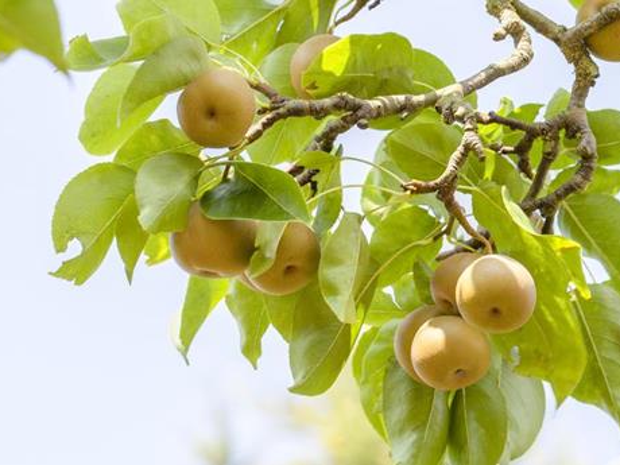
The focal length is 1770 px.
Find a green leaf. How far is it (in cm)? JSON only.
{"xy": [553, 283], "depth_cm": 120.8}
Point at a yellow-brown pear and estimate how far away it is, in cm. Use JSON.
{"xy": [496, 294], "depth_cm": 116.0}
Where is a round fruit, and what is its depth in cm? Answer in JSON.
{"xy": [213, 245], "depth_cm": 116.4}
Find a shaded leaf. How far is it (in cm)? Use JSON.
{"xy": [612, 355], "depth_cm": 130.6}
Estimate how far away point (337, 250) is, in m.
1.211
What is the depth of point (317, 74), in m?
1.262
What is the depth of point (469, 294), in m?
1.176
